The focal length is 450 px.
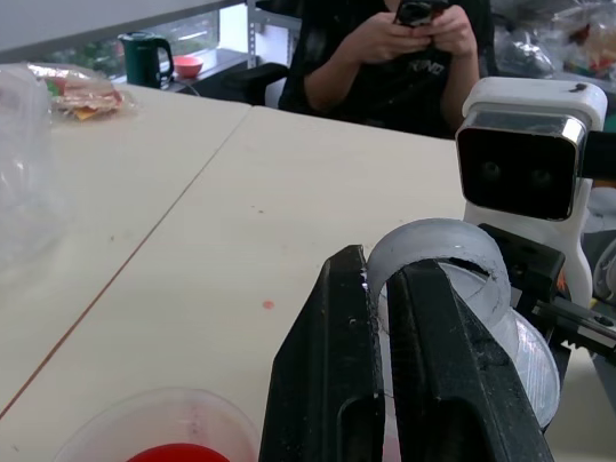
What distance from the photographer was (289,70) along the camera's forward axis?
3.469 feet

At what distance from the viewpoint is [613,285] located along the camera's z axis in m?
0.237

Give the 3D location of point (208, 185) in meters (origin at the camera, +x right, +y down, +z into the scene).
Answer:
(-0.104, -0.048, 0.480)

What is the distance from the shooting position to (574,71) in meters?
1.376

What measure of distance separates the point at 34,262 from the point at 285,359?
350mm

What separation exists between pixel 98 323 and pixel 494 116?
286 mm

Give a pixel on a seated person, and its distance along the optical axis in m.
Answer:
(398, 31), 0.820 m

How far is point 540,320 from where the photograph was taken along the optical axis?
0.502 ft

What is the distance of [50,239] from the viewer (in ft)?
1.236

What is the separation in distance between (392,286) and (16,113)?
411 millimetres

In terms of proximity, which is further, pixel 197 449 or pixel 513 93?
pixel 197 449

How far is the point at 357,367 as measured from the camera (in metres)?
0.063

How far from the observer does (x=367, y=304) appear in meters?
0.074

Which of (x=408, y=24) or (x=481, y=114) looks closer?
(x=481, y=114)

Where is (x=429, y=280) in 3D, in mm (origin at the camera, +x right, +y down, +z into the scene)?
(21, 9, 78)

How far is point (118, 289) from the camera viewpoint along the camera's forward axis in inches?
13.60

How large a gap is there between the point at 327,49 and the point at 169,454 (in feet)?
3.047

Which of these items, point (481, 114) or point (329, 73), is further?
point (329, 73)
